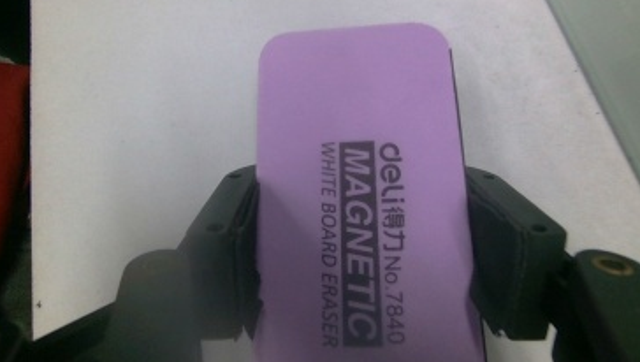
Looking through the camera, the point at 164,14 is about 14.7 cm away.
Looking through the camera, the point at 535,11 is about 12.8 cm away.
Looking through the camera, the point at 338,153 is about 8.7 cm away.
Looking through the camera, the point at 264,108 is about 9.1 cm away.
